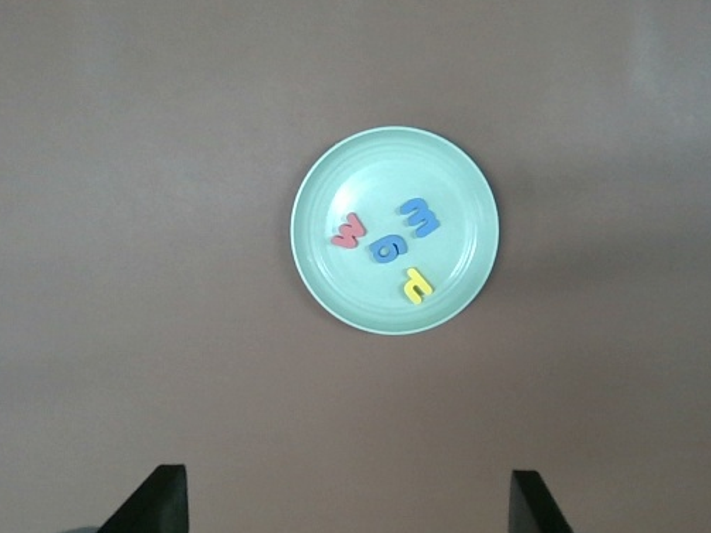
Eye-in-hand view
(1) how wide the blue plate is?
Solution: 0.199 meters or so.
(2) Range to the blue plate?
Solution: Roughly 0.543 meters.
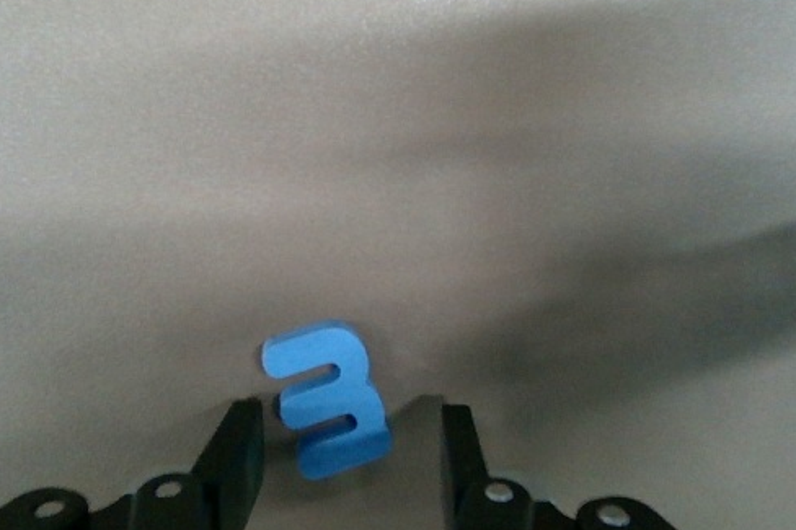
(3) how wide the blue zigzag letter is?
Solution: 0.023 meters or so.
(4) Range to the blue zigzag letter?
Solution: Roughly 0.152 meters.
